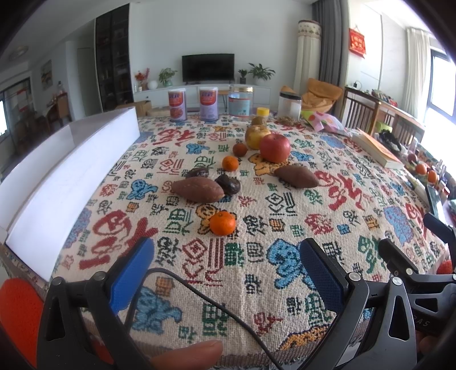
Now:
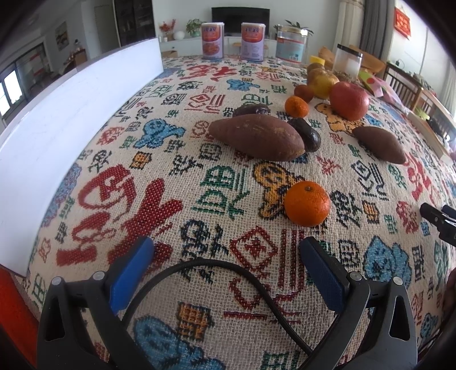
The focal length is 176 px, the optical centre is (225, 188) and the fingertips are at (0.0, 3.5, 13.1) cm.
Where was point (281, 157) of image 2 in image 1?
[210, 200]
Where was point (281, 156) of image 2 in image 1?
[209, 200]
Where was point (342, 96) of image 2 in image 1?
[266, 147]
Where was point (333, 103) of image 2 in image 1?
[261, 153]
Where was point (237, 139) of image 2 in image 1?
[185, 193]
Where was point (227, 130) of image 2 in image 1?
[180, 188]
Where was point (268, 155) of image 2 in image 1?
[202, 200]
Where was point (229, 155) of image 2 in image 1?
[183, 202]
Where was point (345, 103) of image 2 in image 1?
[268, 151]
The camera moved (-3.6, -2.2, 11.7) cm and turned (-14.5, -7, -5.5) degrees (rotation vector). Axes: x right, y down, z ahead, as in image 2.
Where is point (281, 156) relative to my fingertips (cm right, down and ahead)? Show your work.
Match in image 1: (209, 200)
Lens distortion: too large to triangulate
Depth ≈ 14.0 cm
Right of the camera ≈ 4.7 cm
Down from the camera ≈ -2.6 cm
From the fingertips = (right, down, depth) - fingertips = (4.7, -2.6, 14.0) - (0.0, 3.5, 13.1) = (4.7, -6.1, 0.9) cm
Between the fingers? no
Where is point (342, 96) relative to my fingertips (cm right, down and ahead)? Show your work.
Match in image 1: (266, 147)
Lens distortion: too large to triangulate
Depth ≈ 19.2 cm
Right of the camera ≈ 17.5 cm
Down from the camera ≈ -13.7 cm
From the fingertips = (right, down, depth) - fingertips = (17.5, -13.7, 19.2) - (0.0, 3.5, 13.1) = (17.5, -17.2, 6.1) cm
Between the fingers? no
